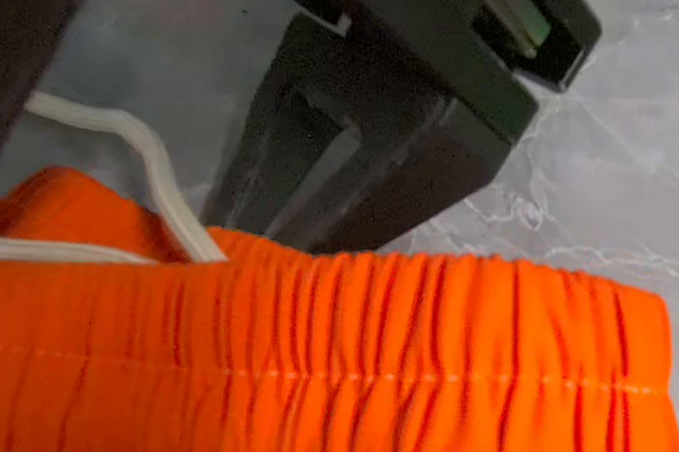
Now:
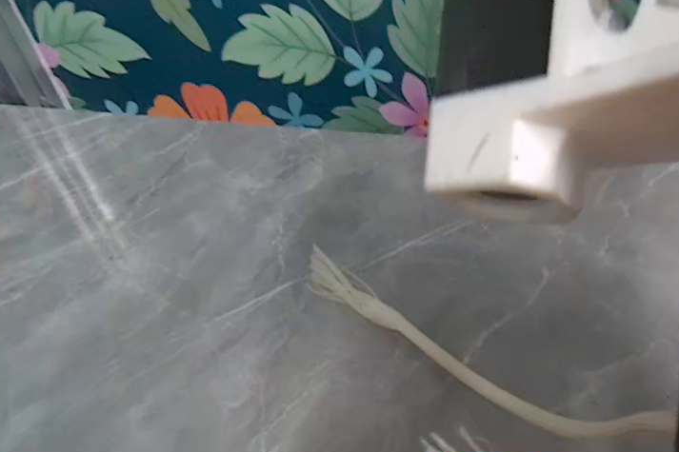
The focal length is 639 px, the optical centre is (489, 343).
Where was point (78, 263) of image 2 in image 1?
out of view
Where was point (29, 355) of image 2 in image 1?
out of view
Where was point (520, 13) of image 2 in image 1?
moved
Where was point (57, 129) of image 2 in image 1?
out of view
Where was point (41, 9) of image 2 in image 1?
out of view
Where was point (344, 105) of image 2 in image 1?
out of view
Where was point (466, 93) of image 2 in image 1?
moved
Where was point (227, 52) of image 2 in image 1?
out of view
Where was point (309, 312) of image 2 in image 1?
out of view
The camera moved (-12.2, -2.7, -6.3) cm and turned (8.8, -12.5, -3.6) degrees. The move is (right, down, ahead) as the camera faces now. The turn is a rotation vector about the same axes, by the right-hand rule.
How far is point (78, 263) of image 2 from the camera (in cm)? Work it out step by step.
Match in image 1: out of view, so can't triangulate
Depth by eye ≈ 30.5 cm
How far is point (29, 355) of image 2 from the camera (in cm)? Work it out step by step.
Match in image 1: out of view, so can't triangulate
Depth by eye ≈ 26.9 cm
